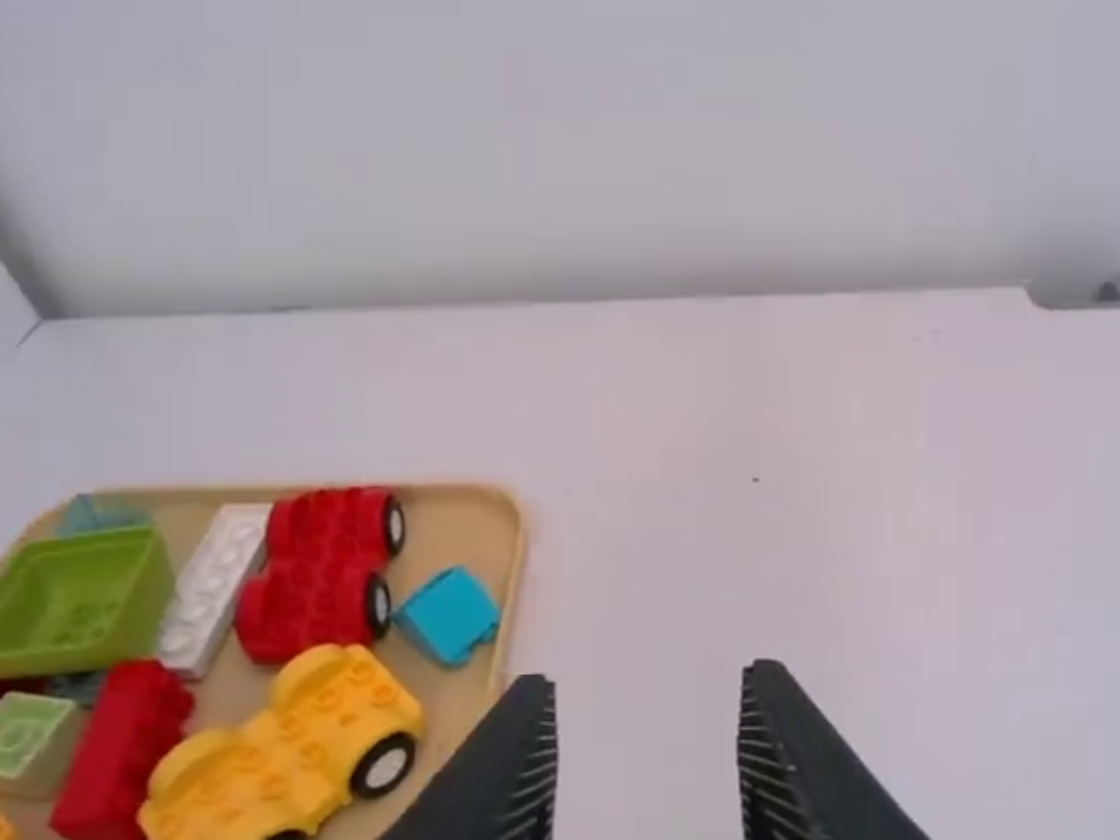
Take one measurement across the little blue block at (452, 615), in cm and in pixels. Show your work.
Actual size: about 3.8 cm
Edges: (418, 649), (484, 584)
Apparent size = sqrt((484 - 418)^2 + (649 - 584)^2) = 93 px
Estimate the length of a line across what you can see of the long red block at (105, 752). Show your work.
Actual size: about 2.9 cm
Edges: (78, 743), (151, 769)
Apparent size = sqrt((151 - 78)^2 + (769 - 743)^2) = 77 px
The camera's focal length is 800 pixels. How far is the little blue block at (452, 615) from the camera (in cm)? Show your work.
Distance from the camera = focal length * actual size / apparent size = 800 * 3.8 / 93 = 32.7 cm
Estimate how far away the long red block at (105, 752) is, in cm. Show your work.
Distance from the camera = focal length * actual size / apparent size = 800 * 2.9 / 77 = 30.1 cm
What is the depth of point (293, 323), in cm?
57.5
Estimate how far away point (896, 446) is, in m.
0.439
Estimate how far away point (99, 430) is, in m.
0.497
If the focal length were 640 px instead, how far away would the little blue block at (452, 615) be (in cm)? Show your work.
Distance from the camera = focal length * actual size / apparent size = 640 * 3.8 / 93 = 26.2 cm
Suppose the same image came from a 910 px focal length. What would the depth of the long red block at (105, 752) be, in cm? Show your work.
Distance from the camera = focal length * actual size / apparent size = 910 * 2.9 / 77 = 34.3 cm
